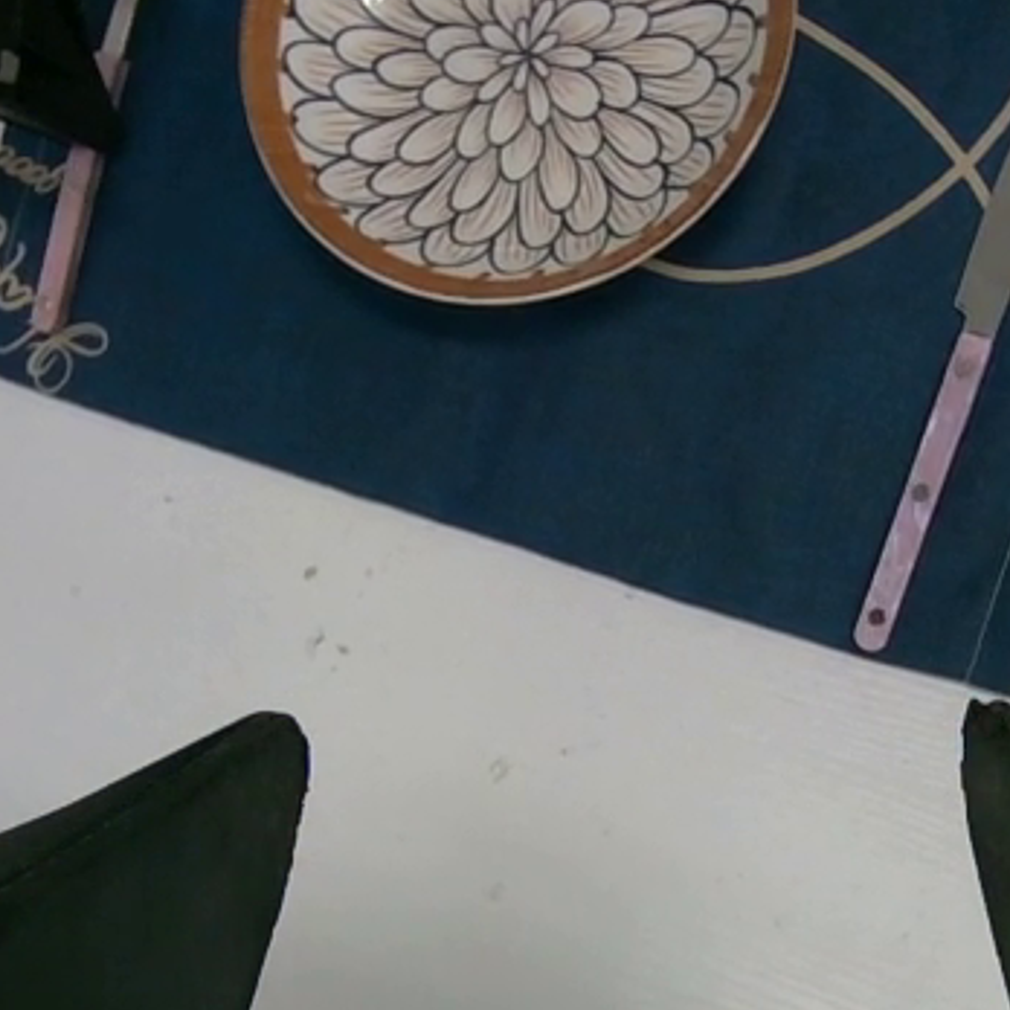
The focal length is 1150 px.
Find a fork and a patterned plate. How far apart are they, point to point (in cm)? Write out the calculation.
Fork: pixel (74, 190), depth: about 46.9 cm
Patterned plate: pixel (512, 79), depth: about 42.9 cm
Gap in the image plane: about 18.9 cm
Depth gap = 46.9 - 42.9 = 4.0 cm
Total distance = sqrt(gap in the image plane^2 + depth gap^2) = sqrt(18.9^2 + 4.0^2) = 19.3 cm
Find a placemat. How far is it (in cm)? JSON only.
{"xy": [695, 430], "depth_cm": 41.9}
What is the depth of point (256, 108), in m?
0.419
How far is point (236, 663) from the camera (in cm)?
45.6
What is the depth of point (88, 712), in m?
0.469
